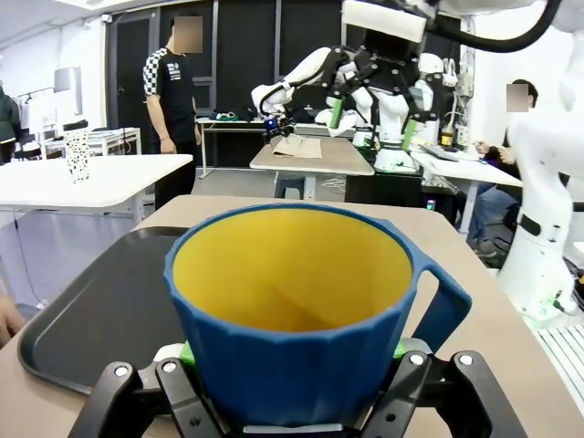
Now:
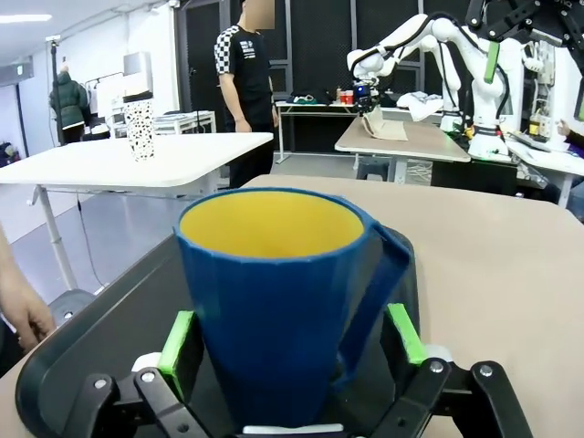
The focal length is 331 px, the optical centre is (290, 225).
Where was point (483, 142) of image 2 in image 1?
[388, 156]
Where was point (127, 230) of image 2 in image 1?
[59, 247]
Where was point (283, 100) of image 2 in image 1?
[206, 117]
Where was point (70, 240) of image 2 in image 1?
[6, 258]
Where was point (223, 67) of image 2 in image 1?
[150, 89]
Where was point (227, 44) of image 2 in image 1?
[155, 66]
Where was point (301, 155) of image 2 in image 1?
[223, 170]
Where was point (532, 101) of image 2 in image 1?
[450, 113]
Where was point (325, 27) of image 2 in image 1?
[249, 45]
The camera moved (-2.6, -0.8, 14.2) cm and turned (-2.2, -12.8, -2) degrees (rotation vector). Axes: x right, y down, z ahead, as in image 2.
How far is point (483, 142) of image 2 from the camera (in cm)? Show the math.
In image 1: (388, 156)
Lens distortion: too large to triangulate
Depth ≈ 129.6 cm
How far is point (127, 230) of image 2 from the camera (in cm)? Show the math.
In image 1: (59, 247)
Lens distortion: too large to triangulate
Depth ≈ 241.9 cm
